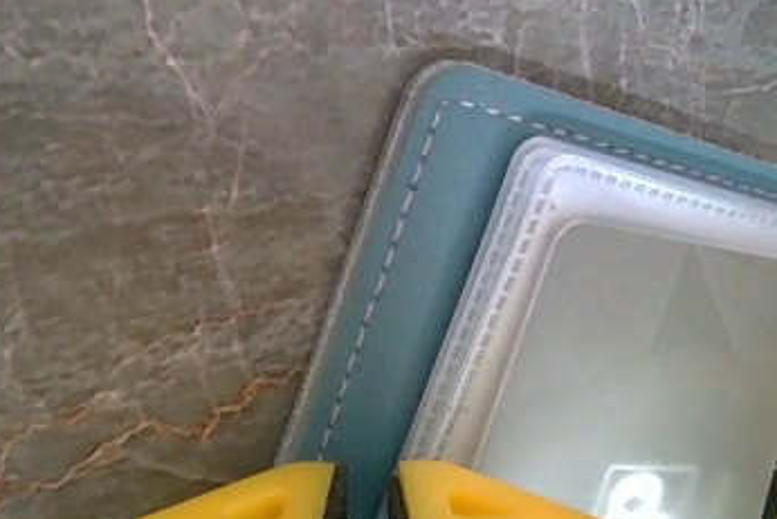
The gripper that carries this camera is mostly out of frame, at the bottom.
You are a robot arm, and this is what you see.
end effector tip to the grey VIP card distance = 38 millimetres.
